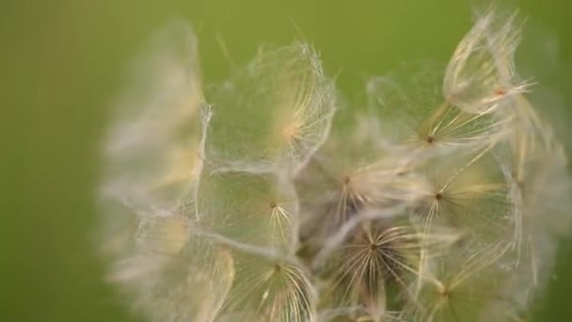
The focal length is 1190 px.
From where the picture was taken, the dandelion seed at <428, 111> is about 171 mm away.
